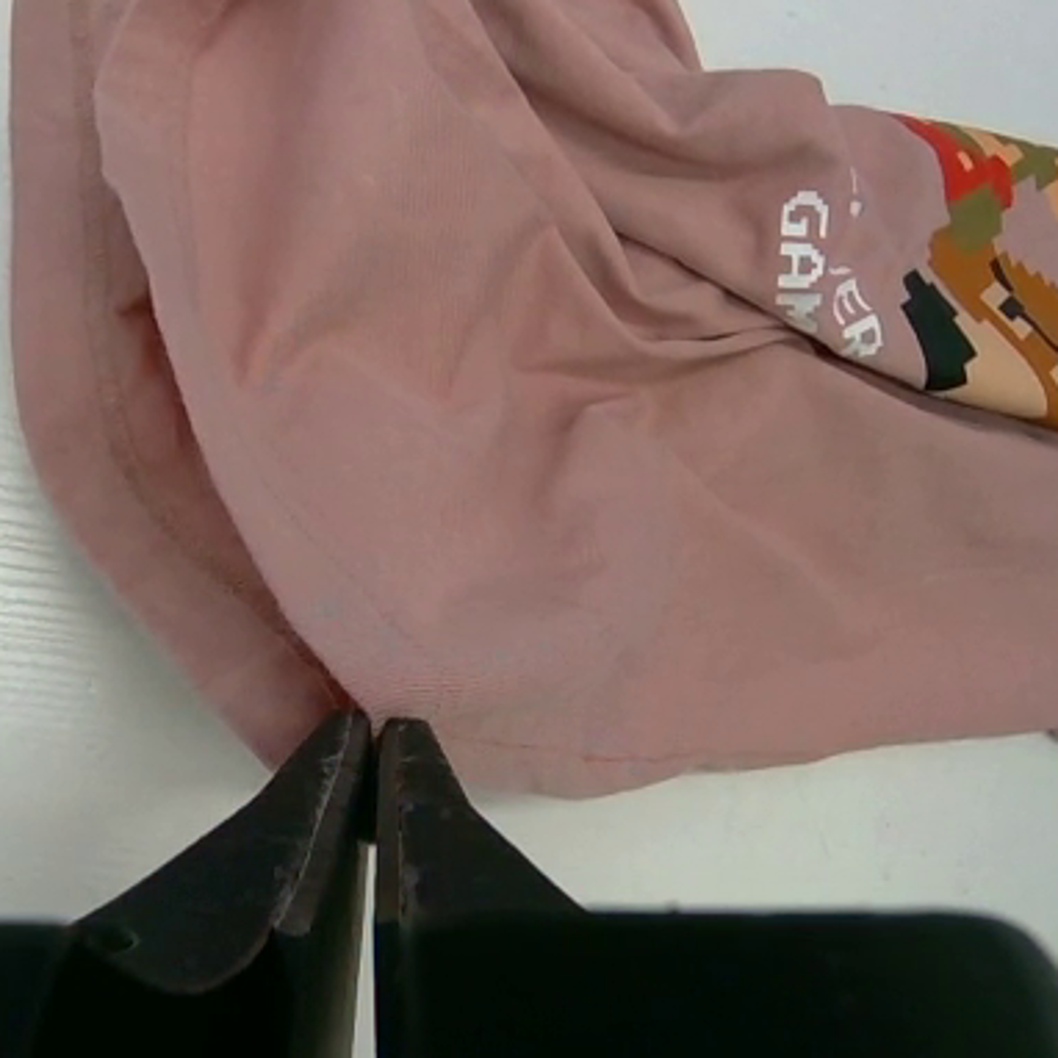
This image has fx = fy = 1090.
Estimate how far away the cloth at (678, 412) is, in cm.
30.1
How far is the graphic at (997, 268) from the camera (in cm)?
37.2
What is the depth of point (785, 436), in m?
0.325
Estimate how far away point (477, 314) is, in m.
0.273
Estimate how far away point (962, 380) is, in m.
0.335
